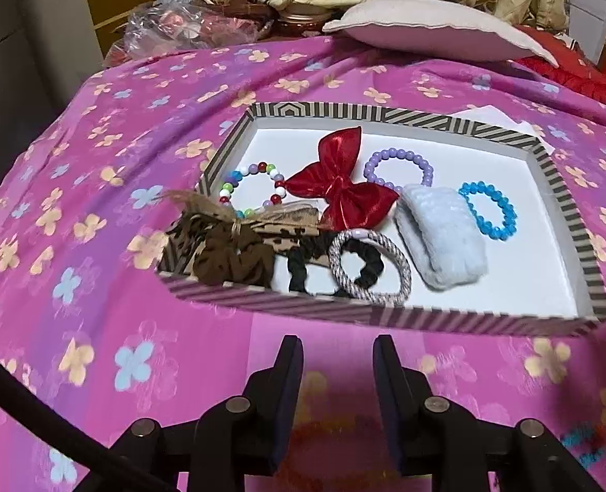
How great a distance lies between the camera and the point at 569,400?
147 millimetres

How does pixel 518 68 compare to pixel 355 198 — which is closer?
pixel 355 198

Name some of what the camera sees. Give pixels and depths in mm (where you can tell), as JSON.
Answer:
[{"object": "leopard scrunchie", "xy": [231, 252], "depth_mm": 184}, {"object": "blue bead bracelet", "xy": [488, 209]}, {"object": "red bow", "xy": [339, 185], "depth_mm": 259}, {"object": "white fluffy scrunchie", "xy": [442, 241], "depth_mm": 199}, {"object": "grey-white hair tie", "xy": [369, 272]}, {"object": "blurred orange bead bracelet", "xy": [333, 454]}]

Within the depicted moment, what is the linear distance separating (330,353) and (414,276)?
0.086 m

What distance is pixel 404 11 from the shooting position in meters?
0.399

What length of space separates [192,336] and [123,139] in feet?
1.161

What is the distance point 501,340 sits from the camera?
0.609ft

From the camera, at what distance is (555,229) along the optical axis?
23.4 centimetres

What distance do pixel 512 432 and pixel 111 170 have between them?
41.7 centimetres

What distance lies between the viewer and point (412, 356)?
18.9 cm

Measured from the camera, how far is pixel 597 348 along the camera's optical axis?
0.164 metres

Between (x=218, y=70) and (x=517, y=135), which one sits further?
(x=218, y=70)

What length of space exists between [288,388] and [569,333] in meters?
0.215

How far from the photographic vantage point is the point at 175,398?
18.5 cm

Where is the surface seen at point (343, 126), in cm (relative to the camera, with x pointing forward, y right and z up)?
(33.4, 4.3, 13.4)

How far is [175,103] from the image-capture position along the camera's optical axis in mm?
453

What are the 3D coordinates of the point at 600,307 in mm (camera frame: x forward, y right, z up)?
(155, 219, -43)
